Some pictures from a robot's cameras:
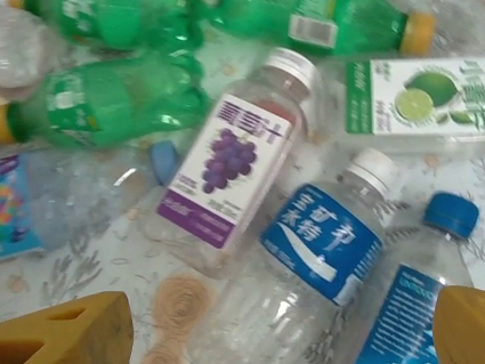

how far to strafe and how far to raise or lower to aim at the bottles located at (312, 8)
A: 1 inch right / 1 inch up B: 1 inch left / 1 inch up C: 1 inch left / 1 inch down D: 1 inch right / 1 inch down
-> A
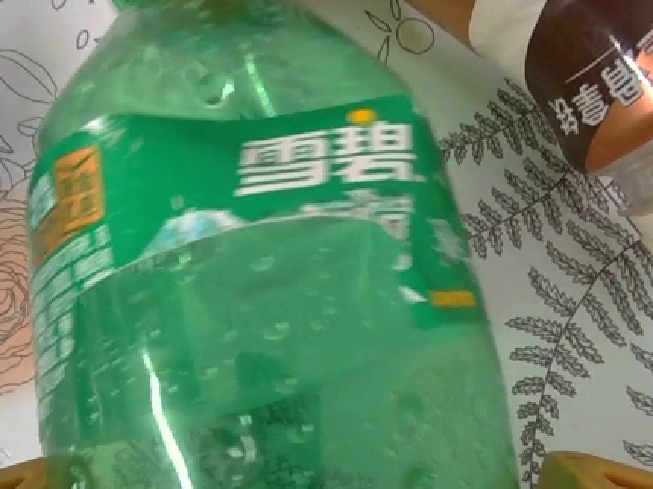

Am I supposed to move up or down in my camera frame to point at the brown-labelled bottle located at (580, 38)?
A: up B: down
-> A
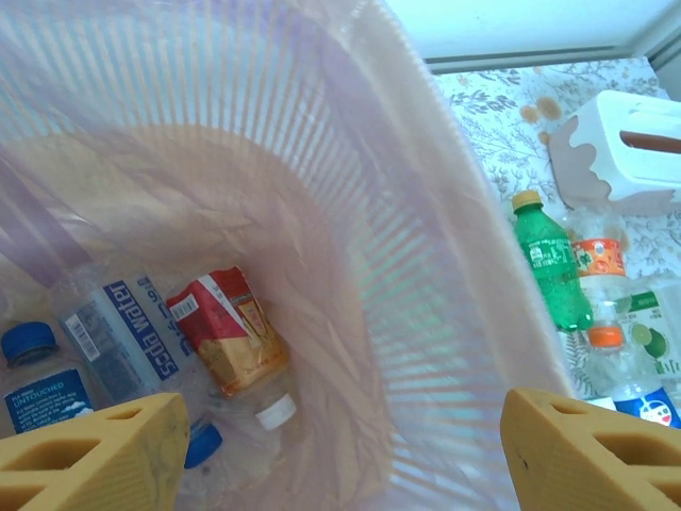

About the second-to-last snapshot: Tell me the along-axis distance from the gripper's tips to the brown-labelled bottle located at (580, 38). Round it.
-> 1 inch
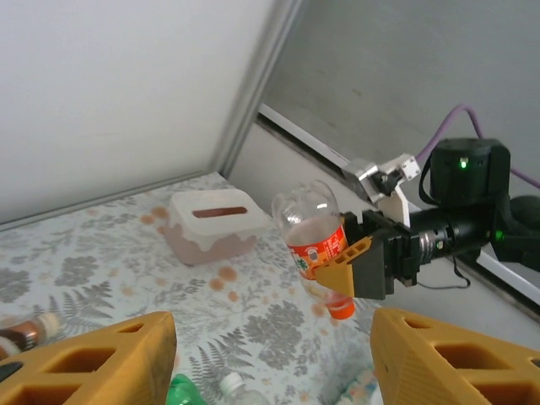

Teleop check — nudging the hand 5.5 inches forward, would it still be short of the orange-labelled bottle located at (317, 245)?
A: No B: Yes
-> B
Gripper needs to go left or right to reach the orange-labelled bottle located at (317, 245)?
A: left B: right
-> B
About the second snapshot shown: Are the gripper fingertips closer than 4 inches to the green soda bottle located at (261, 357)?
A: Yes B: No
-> A
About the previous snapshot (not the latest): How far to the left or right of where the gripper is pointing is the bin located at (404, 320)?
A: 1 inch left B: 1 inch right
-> B
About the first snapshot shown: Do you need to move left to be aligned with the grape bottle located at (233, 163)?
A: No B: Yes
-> B
